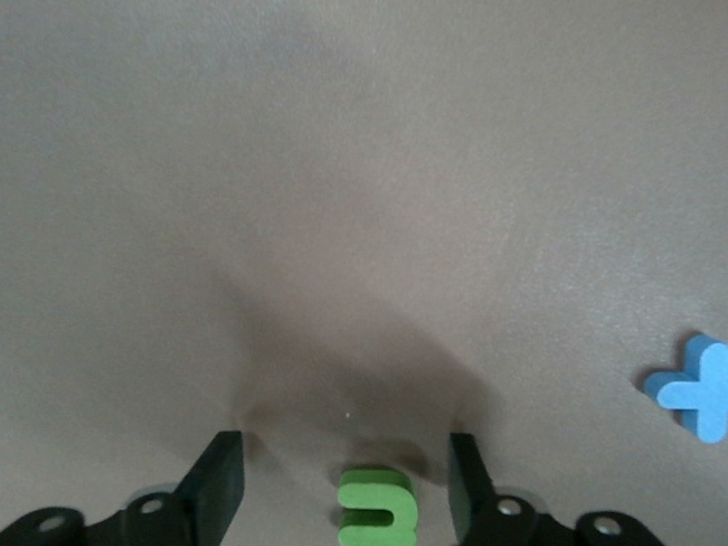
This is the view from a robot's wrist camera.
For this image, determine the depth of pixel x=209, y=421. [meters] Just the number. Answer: 0.155
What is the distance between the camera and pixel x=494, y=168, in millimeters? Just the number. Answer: 137
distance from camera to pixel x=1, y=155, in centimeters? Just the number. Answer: 14.5
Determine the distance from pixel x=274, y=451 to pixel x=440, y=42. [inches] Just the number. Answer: 5.0
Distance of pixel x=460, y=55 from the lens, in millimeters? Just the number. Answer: 133
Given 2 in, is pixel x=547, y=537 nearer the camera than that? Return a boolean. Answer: False
